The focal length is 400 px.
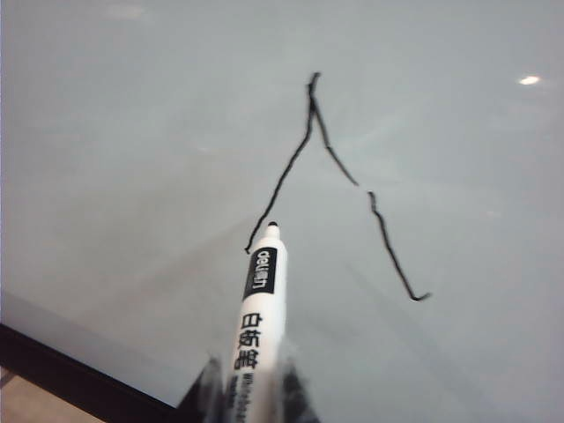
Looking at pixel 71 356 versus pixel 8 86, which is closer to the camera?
pixel 8 86

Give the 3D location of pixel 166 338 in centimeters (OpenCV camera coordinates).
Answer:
(-10.0, 10.7, 33.4)

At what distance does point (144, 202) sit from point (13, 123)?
113 millimetres

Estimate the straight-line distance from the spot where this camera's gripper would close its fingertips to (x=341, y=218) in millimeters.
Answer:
130

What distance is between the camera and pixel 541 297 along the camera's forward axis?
0.194 metres

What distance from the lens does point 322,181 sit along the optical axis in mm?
210

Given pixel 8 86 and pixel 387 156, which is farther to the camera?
pixel 8 86

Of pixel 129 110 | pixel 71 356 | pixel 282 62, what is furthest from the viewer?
pixel 71 356

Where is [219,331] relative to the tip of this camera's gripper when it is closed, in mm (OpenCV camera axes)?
(-42, 54, 206)

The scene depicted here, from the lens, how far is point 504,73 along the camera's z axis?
160 millimetres

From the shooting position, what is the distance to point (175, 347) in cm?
33.5

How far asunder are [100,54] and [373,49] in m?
0.155

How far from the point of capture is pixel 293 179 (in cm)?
21.6

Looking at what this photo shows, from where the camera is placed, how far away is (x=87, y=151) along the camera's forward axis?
0.267 metres

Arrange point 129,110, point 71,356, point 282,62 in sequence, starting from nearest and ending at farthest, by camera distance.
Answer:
point 282,62, point 129,110, point 71,356

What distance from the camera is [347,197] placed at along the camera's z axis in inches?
8.23

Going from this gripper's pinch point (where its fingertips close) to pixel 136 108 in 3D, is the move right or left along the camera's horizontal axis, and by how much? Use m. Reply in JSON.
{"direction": "left", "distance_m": 0.079}

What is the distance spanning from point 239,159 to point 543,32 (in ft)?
0.487

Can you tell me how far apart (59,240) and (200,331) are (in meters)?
0.138

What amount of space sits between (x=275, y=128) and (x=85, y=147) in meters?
0.140

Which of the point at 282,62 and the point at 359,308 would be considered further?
the point at 359,308

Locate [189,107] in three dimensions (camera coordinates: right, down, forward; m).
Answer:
(-0.054, -0.056, 0.221)

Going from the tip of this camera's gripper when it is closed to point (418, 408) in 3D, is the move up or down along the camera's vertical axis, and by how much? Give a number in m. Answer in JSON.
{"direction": "down", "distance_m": 0.090}

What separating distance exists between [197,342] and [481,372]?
204 mm

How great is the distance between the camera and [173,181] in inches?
9.85

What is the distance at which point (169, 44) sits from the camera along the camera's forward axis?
0.209m

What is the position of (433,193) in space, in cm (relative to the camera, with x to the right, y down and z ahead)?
(6.9, -0.8, 19.1)
